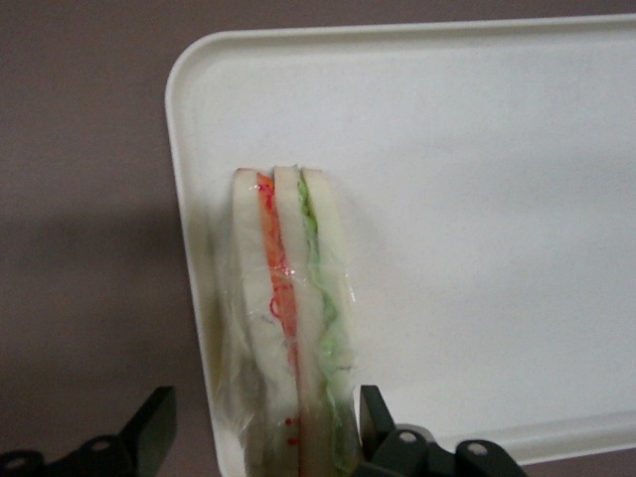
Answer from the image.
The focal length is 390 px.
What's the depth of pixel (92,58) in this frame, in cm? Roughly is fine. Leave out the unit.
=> 19
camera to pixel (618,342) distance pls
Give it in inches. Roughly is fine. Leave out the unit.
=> 10
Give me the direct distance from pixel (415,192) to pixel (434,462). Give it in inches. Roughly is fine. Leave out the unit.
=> 6
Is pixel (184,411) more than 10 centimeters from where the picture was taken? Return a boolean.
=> True
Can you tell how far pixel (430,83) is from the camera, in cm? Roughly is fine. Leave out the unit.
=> 21
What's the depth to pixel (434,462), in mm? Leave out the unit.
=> 102
